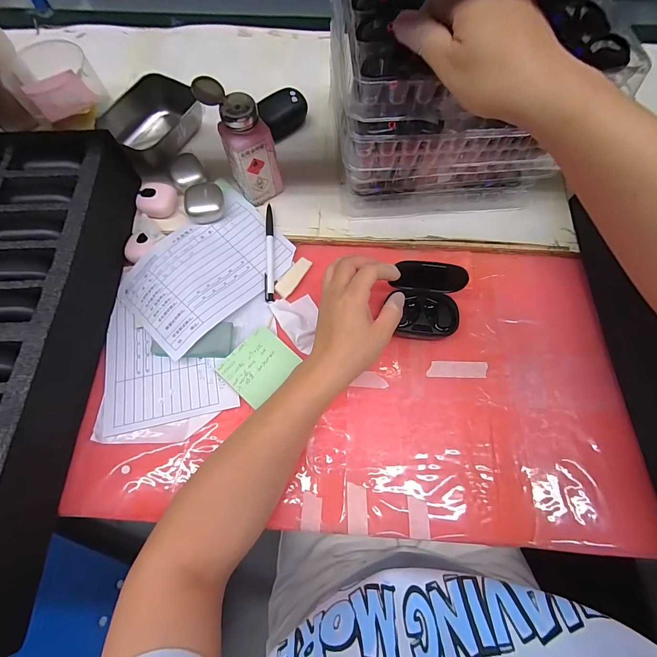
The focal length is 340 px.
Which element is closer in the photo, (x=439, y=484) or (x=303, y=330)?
(x=439, y=484)

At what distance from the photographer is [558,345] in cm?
41.6

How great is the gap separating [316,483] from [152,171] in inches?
19.12

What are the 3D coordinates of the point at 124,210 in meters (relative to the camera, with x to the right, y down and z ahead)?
(-0.271, -0.157, 0.455)

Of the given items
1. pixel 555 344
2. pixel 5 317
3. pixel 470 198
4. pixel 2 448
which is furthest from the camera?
pixel 470 198

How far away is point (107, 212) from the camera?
418 millimetres

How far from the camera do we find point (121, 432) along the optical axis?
14.43 inches

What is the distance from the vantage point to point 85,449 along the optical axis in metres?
0.362

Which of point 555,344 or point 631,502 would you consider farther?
point 555,344

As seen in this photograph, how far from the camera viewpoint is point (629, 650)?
173mm

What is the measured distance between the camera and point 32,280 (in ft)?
1.162

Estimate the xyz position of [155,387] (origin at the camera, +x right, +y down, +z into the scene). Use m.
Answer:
(-0.196, 0.068, 0.388)

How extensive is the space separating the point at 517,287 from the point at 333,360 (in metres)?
0.289

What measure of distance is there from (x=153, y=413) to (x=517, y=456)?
1.300ft

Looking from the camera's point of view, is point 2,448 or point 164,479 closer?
point 2,448

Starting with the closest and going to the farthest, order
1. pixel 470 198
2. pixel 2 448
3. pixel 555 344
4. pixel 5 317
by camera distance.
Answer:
pixel 2 448, pixel 5 317, pixel 555 344, pixel 470 198

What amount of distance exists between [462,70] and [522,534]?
0.406 m

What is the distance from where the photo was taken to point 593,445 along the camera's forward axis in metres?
0.365

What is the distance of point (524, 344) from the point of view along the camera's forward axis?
1.363 feet

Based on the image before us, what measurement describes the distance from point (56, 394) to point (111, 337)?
0.095m

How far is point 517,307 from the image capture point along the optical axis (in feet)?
1.441

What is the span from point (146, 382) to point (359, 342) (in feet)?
0.826

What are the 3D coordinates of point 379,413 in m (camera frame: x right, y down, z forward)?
(0.057, 0.095, 0.382)
